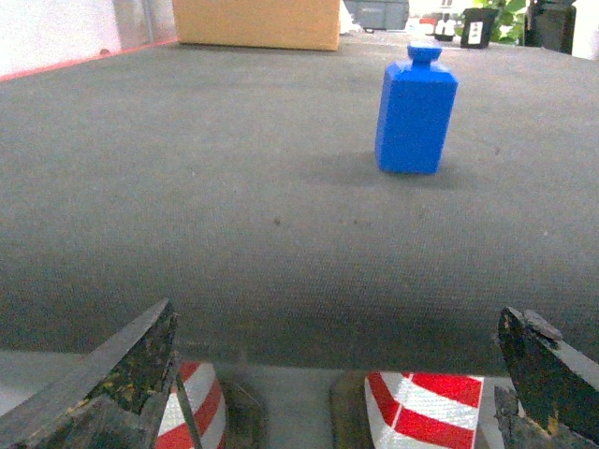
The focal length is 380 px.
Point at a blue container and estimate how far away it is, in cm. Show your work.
Pixel: (418, 88)
Edges: (407, 172), (426, 44)
Apparent size = √((426 - 407)² + (172 - 44)²) = 129 px
True size ≈ 8.9 cm
Distance = focal length · true size / apparent size = 380 · 8.9 / 129 = 26.2 cm
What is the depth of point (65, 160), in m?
0.300
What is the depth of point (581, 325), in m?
0.194
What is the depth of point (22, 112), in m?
0.418
